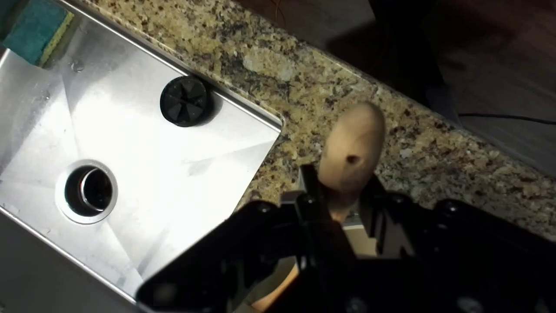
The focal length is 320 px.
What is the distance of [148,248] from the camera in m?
0.544

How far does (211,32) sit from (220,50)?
2.4 centimetres

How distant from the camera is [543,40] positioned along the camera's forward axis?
111.9 centimetres

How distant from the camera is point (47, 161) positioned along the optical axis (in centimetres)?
56.5

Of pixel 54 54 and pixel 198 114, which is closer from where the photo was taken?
pixel 198 114

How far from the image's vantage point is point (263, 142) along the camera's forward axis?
0.524 meters

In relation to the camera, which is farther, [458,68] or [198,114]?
[458,68]

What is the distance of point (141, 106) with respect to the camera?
55.0 centimetres

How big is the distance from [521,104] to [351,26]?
664mm

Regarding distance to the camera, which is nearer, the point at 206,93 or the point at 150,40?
the point at 150,40

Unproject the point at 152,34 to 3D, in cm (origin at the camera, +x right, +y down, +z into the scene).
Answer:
(-15.2, -14.7, 38.1)

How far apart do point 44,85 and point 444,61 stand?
1.192 metres

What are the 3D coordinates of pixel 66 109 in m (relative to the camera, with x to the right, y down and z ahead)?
(-0.377, -0.084, 0.563)

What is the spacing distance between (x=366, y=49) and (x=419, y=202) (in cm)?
96.5

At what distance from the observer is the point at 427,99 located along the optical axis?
1.067 meters

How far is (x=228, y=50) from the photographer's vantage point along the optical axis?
371 mm

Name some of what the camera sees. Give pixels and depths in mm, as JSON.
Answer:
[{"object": "stick", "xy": [354, 141], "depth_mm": 131}, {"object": "steel sink", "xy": [182, 182], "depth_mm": 543}]

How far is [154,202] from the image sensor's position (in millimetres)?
547
